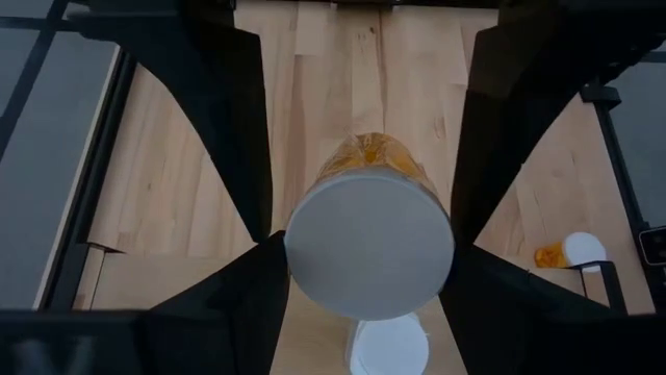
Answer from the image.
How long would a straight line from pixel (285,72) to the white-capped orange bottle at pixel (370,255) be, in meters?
About 0.490 m
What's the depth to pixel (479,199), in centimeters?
About 10.9 cm
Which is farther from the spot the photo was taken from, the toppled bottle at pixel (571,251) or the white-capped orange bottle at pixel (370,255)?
The toppled bottle
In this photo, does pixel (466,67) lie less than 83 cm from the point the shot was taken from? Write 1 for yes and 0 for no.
1
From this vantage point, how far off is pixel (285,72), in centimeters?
About 53.3 cm
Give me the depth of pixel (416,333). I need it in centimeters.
About 19.4 cm
